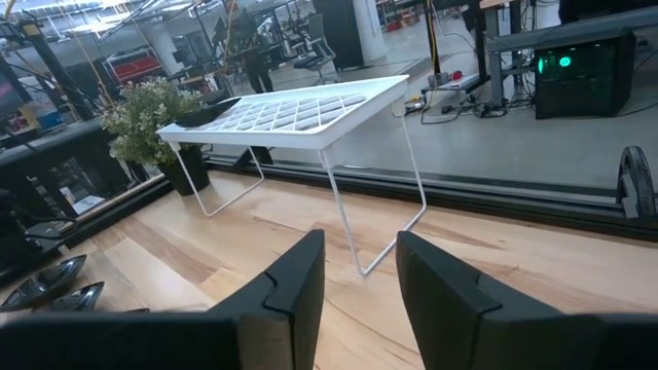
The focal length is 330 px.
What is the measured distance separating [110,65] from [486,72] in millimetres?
3449

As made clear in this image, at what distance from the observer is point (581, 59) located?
7.159 feet

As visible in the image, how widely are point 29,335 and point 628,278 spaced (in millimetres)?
331

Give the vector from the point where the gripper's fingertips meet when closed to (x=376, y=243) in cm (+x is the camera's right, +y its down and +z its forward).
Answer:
(4.1, 4.3, 25.3)

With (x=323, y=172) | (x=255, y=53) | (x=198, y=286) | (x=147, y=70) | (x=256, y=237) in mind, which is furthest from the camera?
(x=255, y=53)

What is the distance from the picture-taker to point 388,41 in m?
3.965

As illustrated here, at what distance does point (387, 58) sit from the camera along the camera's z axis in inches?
158.18

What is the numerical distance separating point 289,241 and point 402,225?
0.459 ft

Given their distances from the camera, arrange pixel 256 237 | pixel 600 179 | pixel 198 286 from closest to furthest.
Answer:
pixel 198 286 → pixel 256 237 → pixel 600 179

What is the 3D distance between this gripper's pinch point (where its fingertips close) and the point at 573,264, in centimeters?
24.7

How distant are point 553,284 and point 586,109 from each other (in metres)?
2.629

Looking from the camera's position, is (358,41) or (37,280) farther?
(358,41)

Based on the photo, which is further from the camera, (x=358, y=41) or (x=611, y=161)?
(x=358, y=41)

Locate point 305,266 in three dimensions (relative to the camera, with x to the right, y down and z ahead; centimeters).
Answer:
(-0.5, 1.9, 7.8)

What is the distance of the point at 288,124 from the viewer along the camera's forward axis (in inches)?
12.58

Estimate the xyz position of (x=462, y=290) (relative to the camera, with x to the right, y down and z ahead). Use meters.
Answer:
(0.027, 0.021, 0.067)

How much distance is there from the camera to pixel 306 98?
408mm

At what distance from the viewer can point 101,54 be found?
2.815 m

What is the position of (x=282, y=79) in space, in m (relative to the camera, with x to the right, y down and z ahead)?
(-0.523, -1.190, 3.717)

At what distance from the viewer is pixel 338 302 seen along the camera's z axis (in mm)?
302

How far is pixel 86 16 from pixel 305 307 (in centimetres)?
377.1

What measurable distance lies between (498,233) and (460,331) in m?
0.291

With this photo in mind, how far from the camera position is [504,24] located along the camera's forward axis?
2819mm

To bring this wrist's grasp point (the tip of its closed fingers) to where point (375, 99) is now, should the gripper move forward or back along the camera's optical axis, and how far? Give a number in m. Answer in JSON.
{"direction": "forward", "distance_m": 0.185}

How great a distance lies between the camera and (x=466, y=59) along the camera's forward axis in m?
3.328

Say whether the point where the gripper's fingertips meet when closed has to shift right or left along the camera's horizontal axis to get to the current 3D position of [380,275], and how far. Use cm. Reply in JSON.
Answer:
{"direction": "right", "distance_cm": 3.9}

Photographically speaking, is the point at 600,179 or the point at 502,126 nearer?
the point at 600,179
